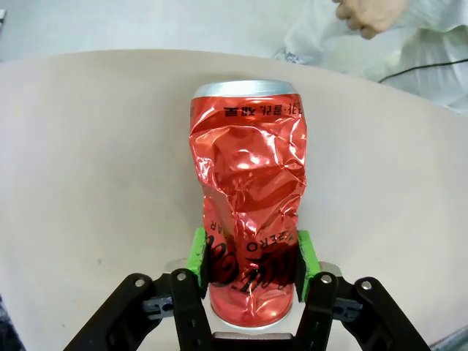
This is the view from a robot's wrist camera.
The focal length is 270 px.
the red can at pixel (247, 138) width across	4.7 cm
